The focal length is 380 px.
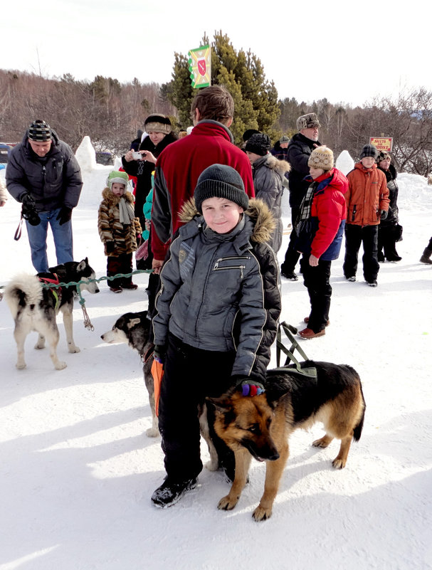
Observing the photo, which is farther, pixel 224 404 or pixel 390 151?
pixel 390 151

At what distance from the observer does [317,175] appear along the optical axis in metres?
4.08

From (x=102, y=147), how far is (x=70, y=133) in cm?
294

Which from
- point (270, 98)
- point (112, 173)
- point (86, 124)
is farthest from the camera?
point (86, 124)

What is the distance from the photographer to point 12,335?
4.25 m

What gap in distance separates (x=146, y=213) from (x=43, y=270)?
5.21 ft

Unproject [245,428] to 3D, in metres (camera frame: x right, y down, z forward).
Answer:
(0.14, 0.68, 1.80)

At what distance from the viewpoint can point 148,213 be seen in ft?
15.1

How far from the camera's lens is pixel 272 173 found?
443 centimetres

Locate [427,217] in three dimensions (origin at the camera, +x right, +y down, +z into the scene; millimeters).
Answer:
(6419, -2053, 11461)

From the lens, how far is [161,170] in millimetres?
2512

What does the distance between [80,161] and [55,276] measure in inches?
448

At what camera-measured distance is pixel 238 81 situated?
1614cm

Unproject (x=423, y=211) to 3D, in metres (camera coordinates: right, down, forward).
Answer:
(6.81, -2.41, 12.41)

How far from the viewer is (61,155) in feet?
14.7

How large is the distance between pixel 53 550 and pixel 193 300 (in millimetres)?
1406

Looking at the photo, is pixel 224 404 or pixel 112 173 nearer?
pixel 224 404

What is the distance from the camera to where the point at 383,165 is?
269 inches

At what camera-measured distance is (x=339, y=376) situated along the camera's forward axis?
89.4 inches

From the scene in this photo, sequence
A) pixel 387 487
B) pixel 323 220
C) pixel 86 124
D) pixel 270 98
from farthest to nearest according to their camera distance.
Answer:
pixel 86 124 > pixel 270 98 > pixel 323 220 > pixel 387 487

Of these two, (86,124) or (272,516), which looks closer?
(272,516)

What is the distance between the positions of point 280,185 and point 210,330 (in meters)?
3.13

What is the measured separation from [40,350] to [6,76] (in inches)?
2035
